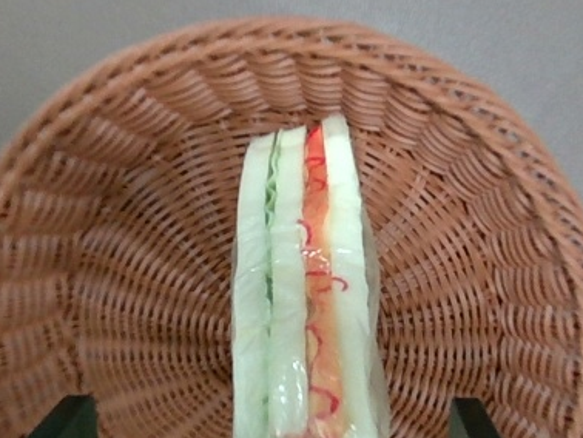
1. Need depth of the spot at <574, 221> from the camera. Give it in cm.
Roughly 23.8 cm.
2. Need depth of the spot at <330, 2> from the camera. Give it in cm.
Roughly 29.0 cm.
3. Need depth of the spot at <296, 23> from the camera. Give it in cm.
Roughly 23.8 cm.
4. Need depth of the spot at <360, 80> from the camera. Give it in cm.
Roughly 25.2 cm.
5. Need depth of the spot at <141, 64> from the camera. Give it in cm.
Roughly 24.7 cm.
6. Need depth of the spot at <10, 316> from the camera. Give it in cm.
Roughly 28.8 cm.
